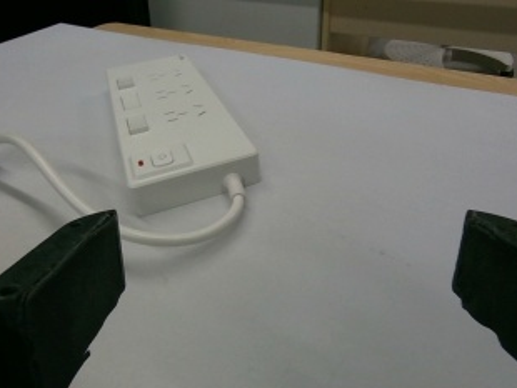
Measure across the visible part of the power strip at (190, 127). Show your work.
Actual size ≈ 8.5 cm
Opposite edges: (118, 143), (232, 118)
Size in the image = √((232 - 118)² + (143 - 118)²) = 117 px
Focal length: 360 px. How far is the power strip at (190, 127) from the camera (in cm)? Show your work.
Distance from the camera = focal length × actual size / size in the image = 360 × 8.5 / 117 = 26.2 cm
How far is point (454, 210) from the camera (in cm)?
22.1
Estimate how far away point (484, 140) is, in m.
0.275
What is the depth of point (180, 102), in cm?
30.0
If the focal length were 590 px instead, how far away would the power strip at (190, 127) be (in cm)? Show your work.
Distance from the camera = focal length × actual size / size in the image = 590 × 8.5 / 117 = 42.9 cm
